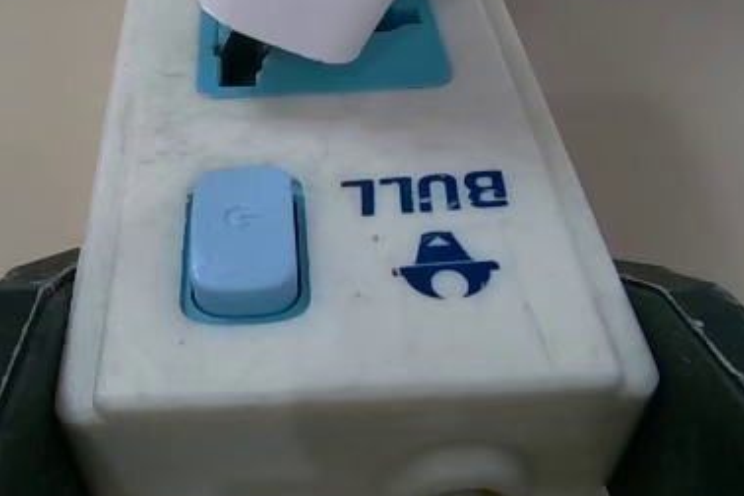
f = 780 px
Prompt: Which direction on screen, down or up, brings the switch to the power strip?
A) down
B) up
Response: A

Prompt: Can you tell me if the switch is right or left of the power strip in this shot?
A) left
B) right
Response: A

Prompt: Is the switch wider than a width of 3 centimeters?
A) No
B) Yes
Response: A

